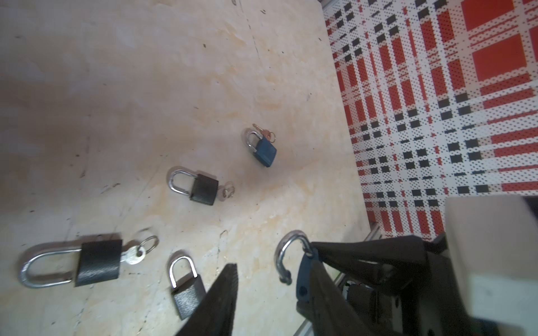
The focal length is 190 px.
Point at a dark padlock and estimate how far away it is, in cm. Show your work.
Location: (202, 194)
Opposite edges: (189, 196), (196, 174)
Apparent span = sqrt((196 - 189)^2 + (196 - 174)^2) = 23 px
Real span: about 2.7 cm
Depth = focal length * real span / apparent span = 190 * 2.7 / 23 = 22.3 cm
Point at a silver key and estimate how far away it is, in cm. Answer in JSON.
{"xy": [131, 258], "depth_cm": 18.3}
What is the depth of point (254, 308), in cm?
27.3
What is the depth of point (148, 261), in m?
0.197
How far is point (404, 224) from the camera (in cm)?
60.9
